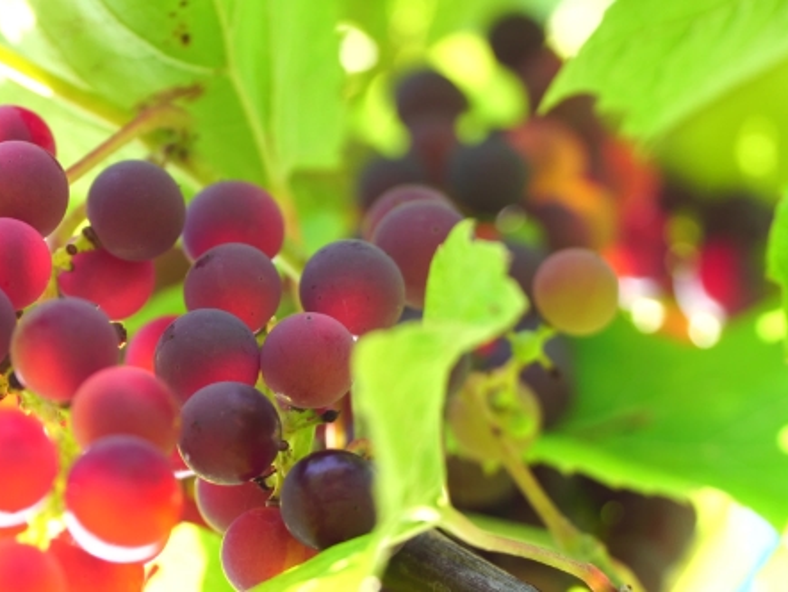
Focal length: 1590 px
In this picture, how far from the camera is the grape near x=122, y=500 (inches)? About 7.7 inches.
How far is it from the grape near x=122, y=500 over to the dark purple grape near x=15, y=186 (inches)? About 2.2 inches.
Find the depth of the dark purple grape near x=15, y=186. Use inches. About 9.0 inches.
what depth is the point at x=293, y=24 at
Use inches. About 11.9 inches.
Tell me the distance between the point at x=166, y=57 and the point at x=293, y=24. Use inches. About 1.1 inches.
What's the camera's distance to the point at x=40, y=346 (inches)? About 8.1 inches.
